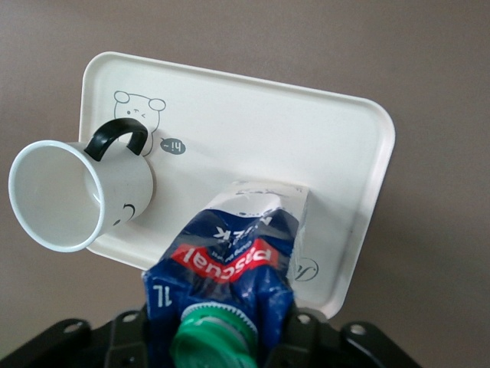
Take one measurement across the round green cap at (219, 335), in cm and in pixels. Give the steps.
Real size: about 2.8 cm
Edges: (176, 335), (256, 335)
Size in pixels = 256 - 176 = 80 px
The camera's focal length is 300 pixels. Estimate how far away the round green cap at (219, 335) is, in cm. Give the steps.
Depth = focal length * real size / size in pixels = 300 * 2.8 / 80 = 10.5 cm
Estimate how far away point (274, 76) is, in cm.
27.2
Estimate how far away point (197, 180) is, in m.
0.31
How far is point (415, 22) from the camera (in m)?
0.24
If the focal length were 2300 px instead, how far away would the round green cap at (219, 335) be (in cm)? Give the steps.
Depth = focal length * real size / size in pixels = 2300 * 2.8 / 80 = 80.5 cm
